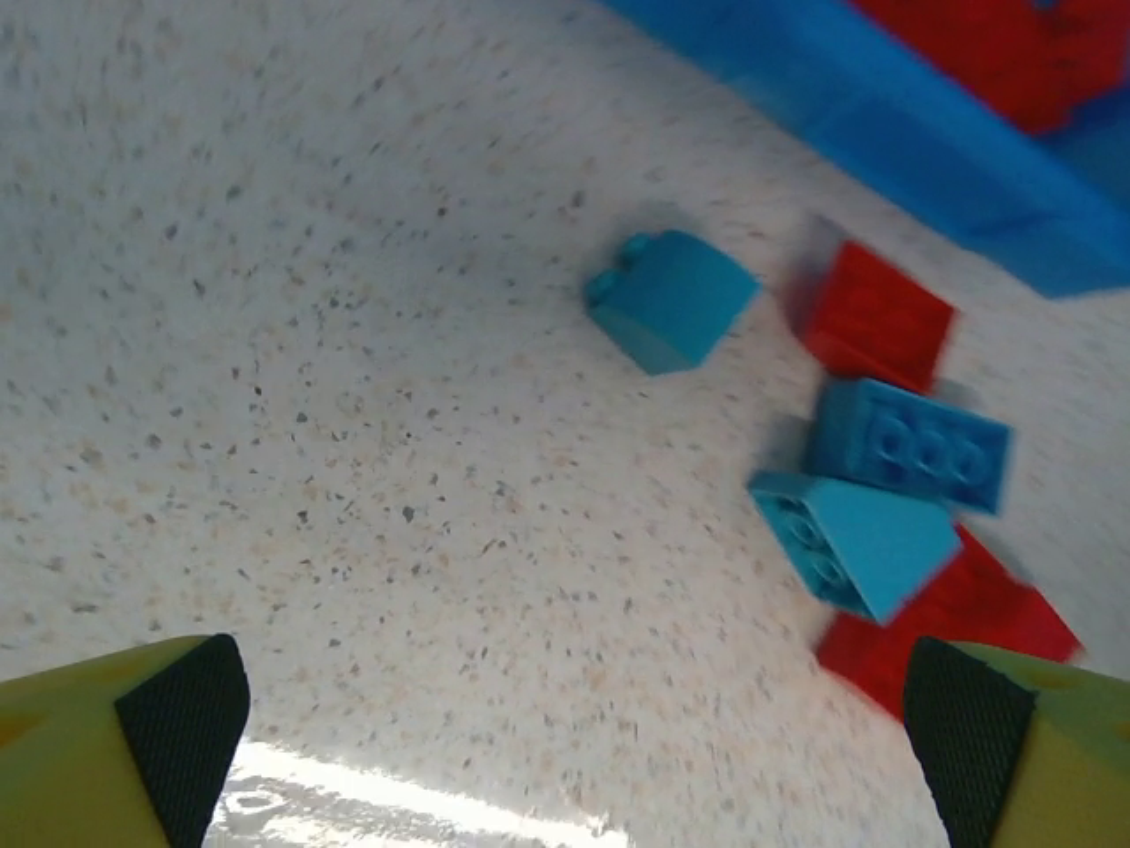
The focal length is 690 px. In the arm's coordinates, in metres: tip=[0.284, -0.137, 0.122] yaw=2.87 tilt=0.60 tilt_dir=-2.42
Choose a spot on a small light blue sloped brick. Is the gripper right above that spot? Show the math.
Small light blue sloped brick: pixel (670, 301)
Spot straight below the gripper: (443, 552)
Offset right in the image ≈ 0.058 m
Offset up in the image ≈ 0.069 m
Image right, in the arm's axes = (cos(yaw), sin(yaw)) = (cos(2.87), sin(2.87)) = (-0.963, 0.268)
Image up, in the arm's axes = (-sin(yaw), cos(yaw)) = (-0.268, -0.963)
Move = offset right × image right + offset up × image up = 0.058 × (-0.963, 0.268) + 0.069 × (-0.268, -0.963) = (-0.074, -0.051) m
Target = tip + move = (0.284, -0.137) + (-0.074, -0.051) = (0.210, -0.188) m
Length of the move = √((-0.074)² + (-0.051)²) = 0.090 m
Lined up (within 0.02 m)? 0.090 ≥ 0.02, so no
